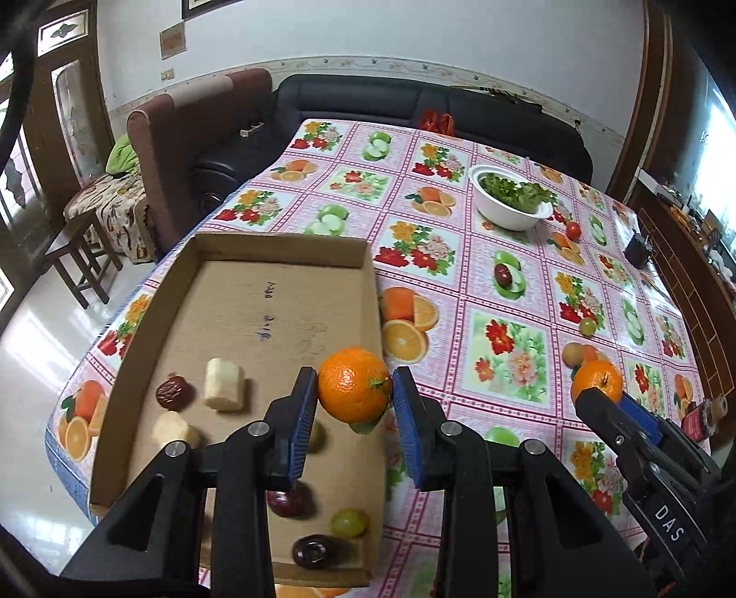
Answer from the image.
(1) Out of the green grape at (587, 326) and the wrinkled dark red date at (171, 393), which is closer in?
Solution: the wrinkled dark red date
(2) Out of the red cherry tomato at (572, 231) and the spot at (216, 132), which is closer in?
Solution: the red cherry tomato at (572, 231)
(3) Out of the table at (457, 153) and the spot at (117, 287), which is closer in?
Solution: the table at (457, 153)
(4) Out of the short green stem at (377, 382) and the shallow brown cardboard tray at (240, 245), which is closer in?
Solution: the short green stem
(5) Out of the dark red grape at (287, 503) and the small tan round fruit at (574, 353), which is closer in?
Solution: the dark red grape
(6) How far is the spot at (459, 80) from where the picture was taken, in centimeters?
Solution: 116.1 centimeters
